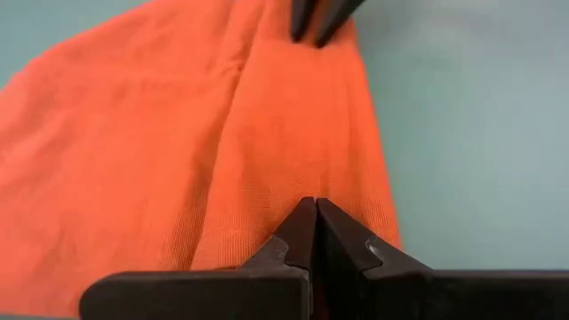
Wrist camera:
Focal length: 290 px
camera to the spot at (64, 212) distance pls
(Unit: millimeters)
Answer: Approximately 141 millimeters.
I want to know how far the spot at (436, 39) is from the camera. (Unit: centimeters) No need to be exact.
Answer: Close to 20 centimeters.
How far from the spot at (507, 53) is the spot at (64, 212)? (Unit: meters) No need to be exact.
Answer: I get 0.27 meters.
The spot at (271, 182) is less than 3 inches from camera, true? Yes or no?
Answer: no
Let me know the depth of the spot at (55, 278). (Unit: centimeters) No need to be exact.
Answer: Roughly 13 centimeters.
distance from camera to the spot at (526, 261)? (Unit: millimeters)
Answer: Close to 104 millimeters.
